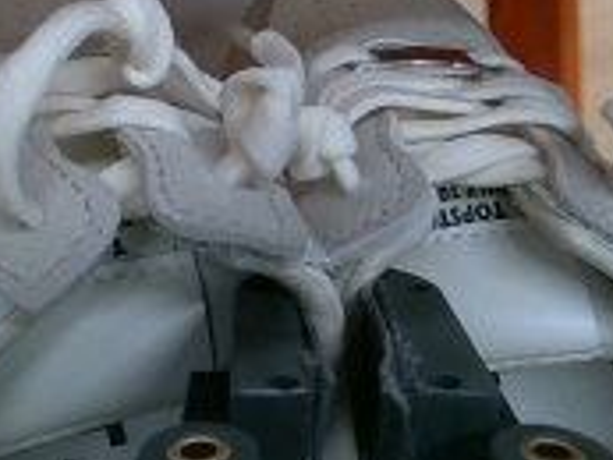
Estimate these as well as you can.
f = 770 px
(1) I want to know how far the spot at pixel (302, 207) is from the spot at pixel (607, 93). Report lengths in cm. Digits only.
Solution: 19.1
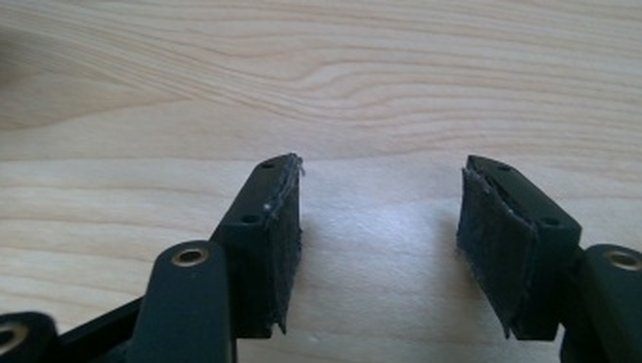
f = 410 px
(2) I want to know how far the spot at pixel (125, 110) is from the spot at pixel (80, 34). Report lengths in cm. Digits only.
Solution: 4.3
